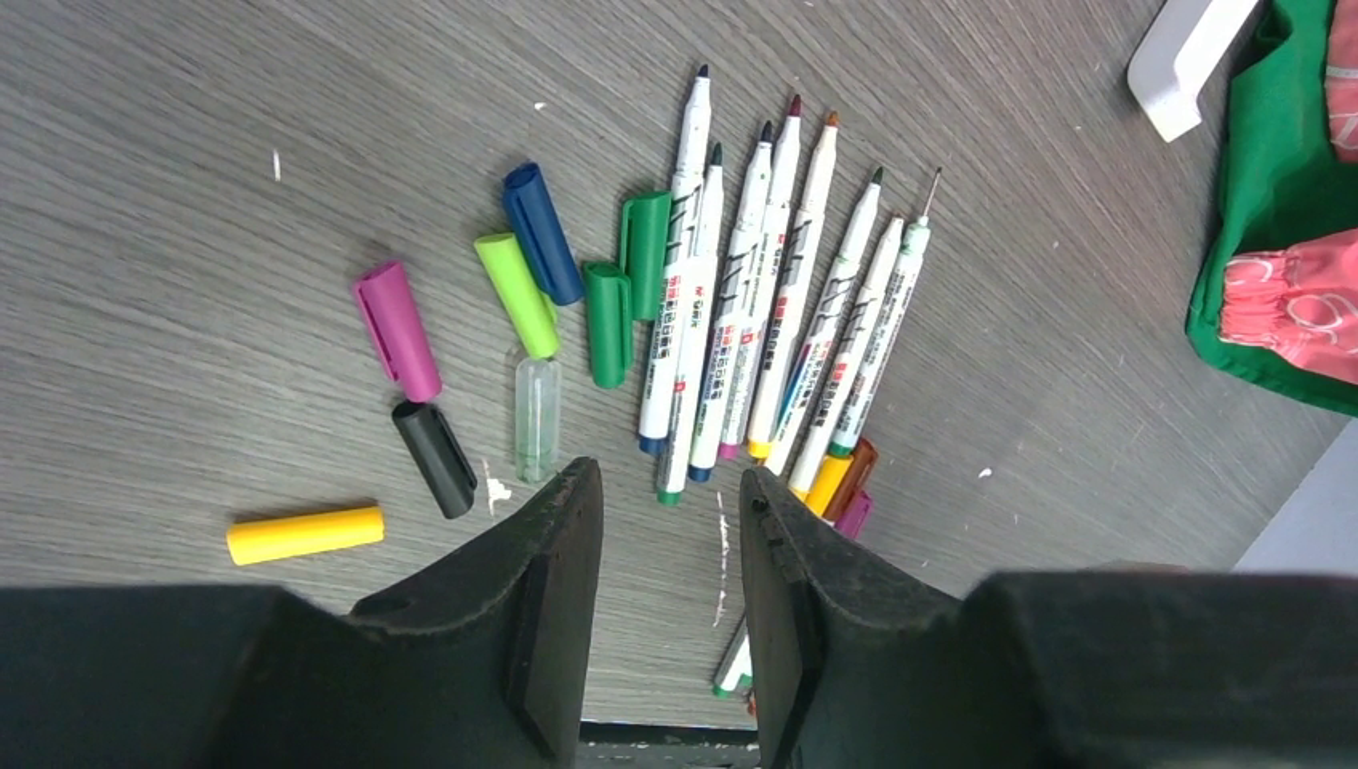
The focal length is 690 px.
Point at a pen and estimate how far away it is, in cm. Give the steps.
Position in the image: (662, 364)
Opposite edges: (649, 452), (702, 68)
Span in the image = sqrt((702 - 649)^2 + (452 - 68)^2) = 388 px
True span: about 13.0 cm
Depth = focal length * true span / span in the image = 690 * 13.0 / 388 = 23.1 cm
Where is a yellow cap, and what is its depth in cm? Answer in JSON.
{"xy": [261, 540], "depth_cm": 20.0}
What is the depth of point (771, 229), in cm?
23.8
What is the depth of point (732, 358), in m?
0.254
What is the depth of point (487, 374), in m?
0.221
